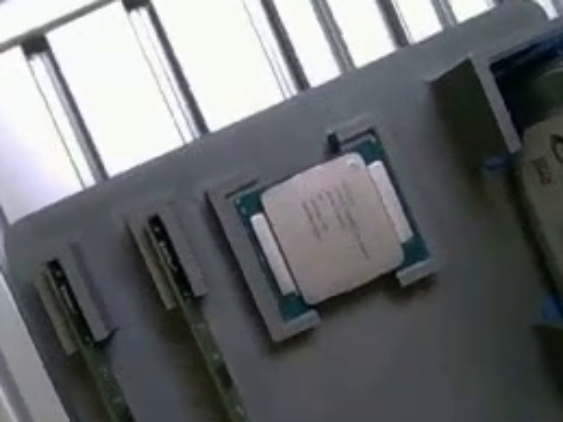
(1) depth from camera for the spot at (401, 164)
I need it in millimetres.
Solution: 301
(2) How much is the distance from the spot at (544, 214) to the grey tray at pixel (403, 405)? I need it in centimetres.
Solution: 8.1
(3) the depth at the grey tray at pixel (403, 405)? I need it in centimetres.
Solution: 30.7
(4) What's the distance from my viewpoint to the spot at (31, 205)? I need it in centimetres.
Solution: 30.3
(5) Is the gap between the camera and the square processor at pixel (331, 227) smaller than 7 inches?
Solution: no
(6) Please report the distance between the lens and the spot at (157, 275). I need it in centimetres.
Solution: 27.6
